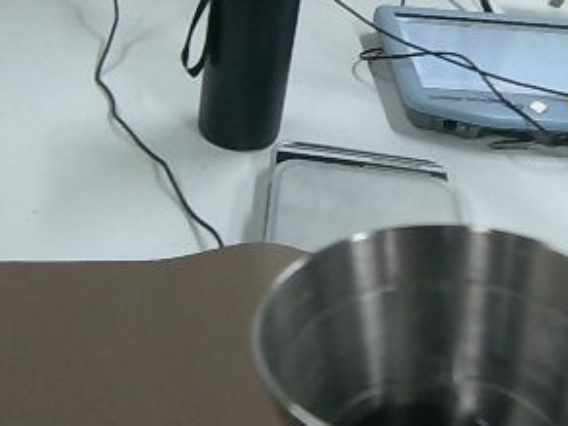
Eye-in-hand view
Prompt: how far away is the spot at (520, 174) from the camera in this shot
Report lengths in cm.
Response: Approximately 78.8cm.

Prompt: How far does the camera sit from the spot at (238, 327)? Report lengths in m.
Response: Approximately 0.445m.

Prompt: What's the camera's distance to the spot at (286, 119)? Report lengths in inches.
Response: Approximately 31.9in.

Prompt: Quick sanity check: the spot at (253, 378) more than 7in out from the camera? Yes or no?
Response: Yes.

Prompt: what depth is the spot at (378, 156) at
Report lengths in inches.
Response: Approximately 28.8in.

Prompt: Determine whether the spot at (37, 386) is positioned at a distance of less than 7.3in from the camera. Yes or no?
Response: No.

